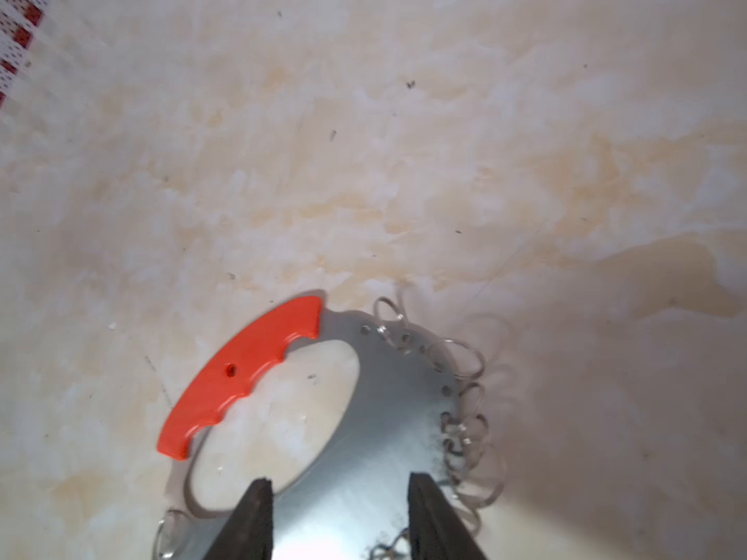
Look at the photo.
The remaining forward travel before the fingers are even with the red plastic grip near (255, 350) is 96 millimetres.
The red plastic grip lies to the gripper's left.
